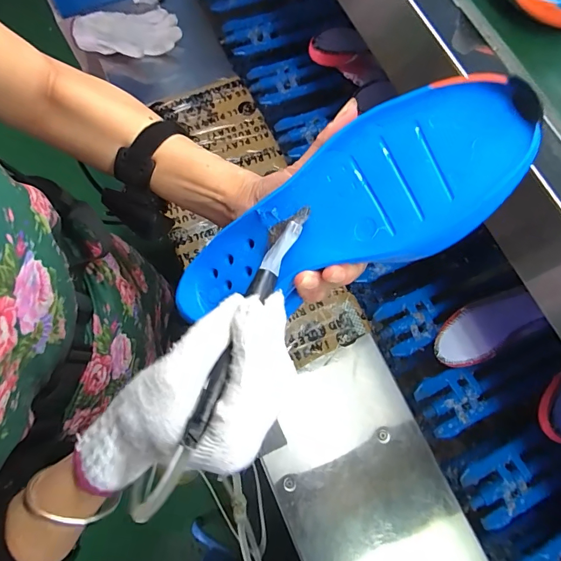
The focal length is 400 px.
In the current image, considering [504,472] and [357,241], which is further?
[504,472]

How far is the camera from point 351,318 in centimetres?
64.2

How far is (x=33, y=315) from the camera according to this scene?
0.24 meters

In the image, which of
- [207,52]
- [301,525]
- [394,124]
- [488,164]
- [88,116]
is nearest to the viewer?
[488,164]

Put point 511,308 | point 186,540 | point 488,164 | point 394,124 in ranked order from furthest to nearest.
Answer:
point 186,540 > point 511,308 > point 394,124 > point 488,164

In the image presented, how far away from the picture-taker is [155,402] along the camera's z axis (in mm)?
230

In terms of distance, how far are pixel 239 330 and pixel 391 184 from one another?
132 millimetres

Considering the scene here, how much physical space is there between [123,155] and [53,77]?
82 millimetres

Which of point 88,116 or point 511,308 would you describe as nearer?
point 88,116

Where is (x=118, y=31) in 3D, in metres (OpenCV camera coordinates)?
(-0.316, -0.486, 0.773)

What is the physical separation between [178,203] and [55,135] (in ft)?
0.41

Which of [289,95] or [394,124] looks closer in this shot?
[394,124]

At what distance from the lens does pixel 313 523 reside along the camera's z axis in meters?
0.55

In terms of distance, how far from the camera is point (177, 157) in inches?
13.52

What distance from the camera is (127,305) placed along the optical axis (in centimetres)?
42.5

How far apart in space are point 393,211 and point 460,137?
0.179ft

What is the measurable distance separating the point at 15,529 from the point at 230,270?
0.22m

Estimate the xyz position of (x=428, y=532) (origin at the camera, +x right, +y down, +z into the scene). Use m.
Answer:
(0.388, 0.662, 1.043)

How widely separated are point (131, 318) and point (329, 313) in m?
0.33

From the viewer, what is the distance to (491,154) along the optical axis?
0.700ft

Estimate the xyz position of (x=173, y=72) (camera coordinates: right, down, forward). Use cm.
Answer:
(-21.3, -41.6, 79.2)

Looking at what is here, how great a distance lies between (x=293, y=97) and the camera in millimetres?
818

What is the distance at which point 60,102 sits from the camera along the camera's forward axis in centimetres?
33.9
